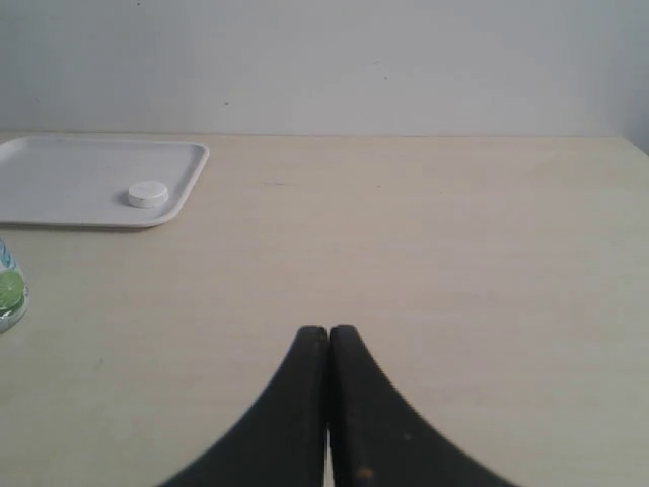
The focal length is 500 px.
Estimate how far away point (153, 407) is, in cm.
32.2
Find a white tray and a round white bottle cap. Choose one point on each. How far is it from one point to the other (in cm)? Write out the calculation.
White tray: pixel (71, 182), depth ~ 56.5 cm
Round white bottle cap: pixel (147, 193), depth ~ 52.5 cm
Difference in the image plane ~ 9.9 cm
Depth difference = 56.5 - 52.5 = 4.0 cm
Straight-line distance = sqrt(difference in the image plane**2 + depth difference**2) = sqrt(9.9**2 + 4.0**2) = 10.7 cm
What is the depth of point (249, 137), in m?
0.685
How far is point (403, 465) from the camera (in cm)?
6.5
